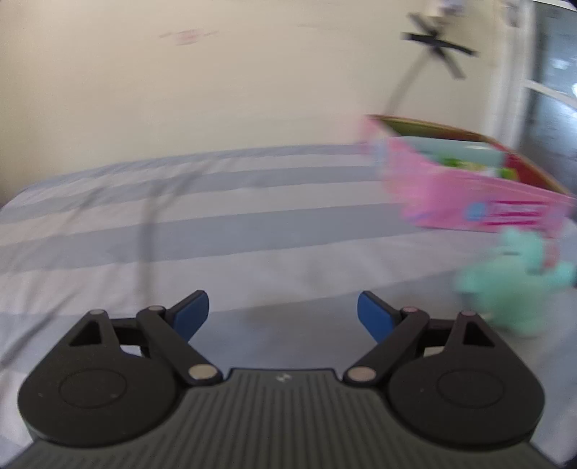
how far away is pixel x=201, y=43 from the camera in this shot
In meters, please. 0.344 m
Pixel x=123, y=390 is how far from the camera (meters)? 0.047 m
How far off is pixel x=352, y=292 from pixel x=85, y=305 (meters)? 0.215 m
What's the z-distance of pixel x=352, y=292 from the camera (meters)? 0.193 m
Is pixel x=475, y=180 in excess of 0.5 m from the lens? no
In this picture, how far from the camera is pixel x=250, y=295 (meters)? 0.191 m
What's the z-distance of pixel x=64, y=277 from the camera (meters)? 0.192 m
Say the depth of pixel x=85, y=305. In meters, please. 0.171 m
